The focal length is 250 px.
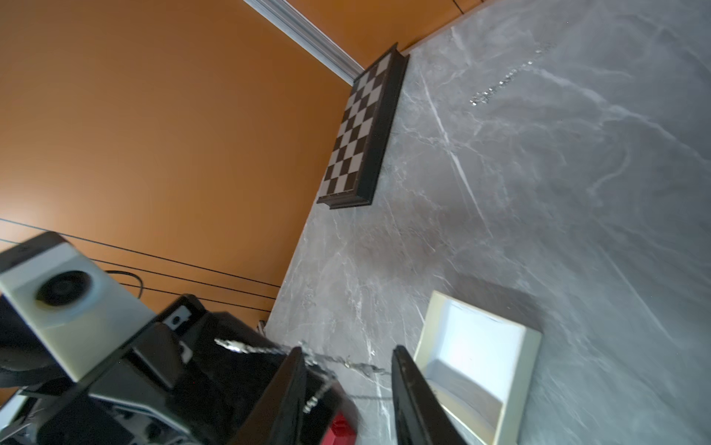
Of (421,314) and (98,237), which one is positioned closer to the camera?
(421,314)

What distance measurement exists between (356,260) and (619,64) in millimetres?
368

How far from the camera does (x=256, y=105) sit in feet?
2.080

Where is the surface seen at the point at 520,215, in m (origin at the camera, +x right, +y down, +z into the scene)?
(0.168, -0.002, 0.242)

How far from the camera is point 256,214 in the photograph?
2.204 ft

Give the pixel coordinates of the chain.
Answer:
[347,363]

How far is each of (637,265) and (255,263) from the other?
696 millimetres

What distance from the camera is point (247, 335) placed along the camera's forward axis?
0.128 metres

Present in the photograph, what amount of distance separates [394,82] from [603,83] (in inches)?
13.21

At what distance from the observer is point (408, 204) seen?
1.228ft

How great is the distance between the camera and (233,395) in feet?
0.389

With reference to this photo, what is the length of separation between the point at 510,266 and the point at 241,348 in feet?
0.773

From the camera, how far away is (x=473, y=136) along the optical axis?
0.318m

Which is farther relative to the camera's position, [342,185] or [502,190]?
[342,185]

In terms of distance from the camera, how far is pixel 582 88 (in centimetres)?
23.3

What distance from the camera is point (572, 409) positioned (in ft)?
0.568

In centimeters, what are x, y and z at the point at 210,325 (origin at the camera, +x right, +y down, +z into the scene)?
(-7.2, 5.2, 13.0)

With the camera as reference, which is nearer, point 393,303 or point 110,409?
point 110,409
